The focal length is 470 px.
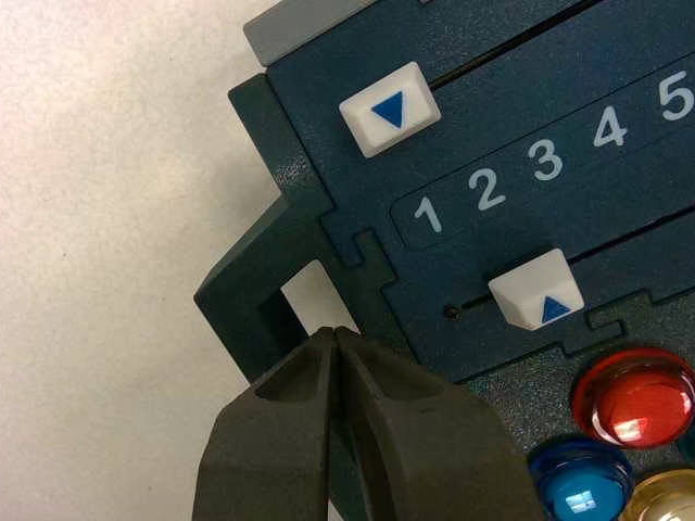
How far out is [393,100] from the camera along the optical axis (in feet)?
0.318

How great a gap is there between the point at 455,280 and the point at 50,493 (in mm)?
279

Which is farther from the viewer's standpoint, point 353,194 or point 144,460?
point 144,460

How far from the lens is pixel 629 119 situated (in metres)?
0.111

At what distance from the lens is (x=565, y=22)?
0.103 metres

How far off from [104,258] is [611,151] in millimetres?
202

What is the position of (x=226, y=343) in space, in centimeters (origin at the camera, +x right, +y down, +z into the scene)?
(-3.4, 2.3, 12.8)

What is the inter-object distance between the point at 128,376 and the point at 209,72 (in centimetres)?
15.6

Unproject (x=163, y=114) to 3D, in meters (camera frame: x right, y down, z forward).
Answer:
(-0.077, -0.061, 0.191)

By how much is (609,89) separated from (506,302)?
5.2cm

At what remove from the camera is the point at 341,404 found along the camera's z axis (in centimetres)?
13.1

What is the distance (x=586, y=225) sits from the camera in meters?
0.120

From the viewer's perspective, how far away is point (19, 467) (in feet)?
0.830

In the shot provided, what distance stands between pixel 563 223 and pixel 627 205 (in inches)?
0.60

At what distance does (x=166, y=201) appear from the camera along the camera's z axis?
0.668ft

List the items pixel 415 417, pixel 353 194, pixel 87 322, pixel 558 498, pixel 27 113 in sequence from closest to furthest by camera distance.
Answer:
pixel 415 417
pixel 353 194
pixel 558 498
pixel 27 113
pixel 87 322

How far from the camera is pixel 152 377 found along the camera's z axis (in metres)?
0.235

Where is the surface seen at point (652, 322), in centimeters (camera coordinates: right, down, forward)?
(8.0, 1.7, 13.1)

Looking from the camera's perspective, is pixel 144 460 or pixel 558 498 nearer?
pixel 558 498

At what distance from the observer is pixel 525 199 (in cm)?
11.7

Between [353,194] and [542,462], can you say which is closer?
[353,194]

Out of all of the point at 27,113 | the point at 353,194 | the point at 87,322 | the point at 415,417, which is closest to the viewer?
the point at 415,417

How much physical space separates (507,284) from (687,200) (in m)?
0.047
